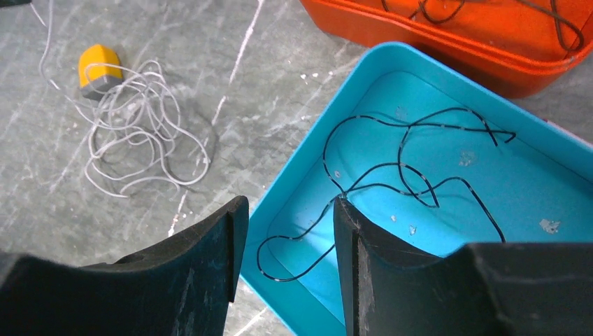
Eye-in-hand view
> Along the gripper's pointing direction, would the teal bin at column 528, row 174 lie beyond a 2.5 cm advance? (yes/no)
Yes
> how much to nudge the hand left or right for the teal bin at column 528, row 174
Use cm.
15.2 cm to the right
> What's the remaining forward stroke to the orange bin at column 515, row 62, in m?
Roughly 0.062 m
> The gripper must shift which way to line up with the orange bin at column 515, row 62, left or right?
Right
